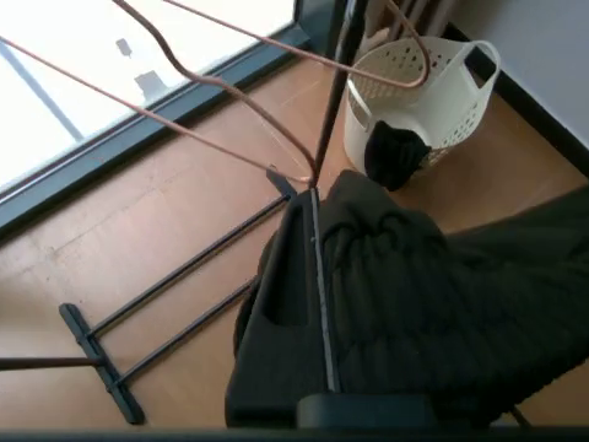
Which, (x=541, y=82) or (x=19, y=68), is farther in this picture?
(x=541, y=82)

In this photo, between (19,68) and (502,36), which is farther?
(502,36)

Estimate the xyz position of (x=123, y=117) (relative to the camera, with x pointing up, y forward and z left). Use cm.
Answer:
(34.8, 134.5, 57.2)

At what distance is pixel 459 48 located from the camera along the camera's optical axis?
3.941 ft

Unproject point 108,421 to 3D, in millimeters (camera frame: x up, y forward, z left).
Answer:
(-553, 1100, 511)

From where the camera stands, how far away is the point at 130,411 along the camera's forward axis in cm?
107.8

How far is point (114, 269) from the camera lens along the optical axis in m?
1.234

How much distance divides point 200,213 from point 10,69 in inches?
24.29

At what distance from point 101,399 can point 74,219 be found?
554mm

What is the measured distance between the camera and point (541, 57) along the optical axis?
4.457 feet

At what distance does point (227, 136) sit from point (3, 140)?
0.655 meters

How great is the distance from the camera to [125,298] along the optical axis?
120.6 centimetres

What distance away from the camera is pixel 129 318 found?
1.189 meters

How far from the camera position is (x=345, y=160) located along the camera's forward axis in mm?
1414

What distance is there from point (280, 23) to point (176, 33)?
1.480 ft

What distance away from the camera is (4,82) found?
1.000 m

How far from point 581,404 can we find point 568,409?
44mm

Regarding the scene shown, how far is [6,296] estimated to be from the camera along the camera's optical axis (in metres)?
1.188

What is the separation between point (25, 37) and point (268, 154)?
2.419 feet

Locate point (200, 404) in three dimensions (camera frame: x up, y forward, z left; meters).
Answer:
(-0.517, 1.128, 0.263)
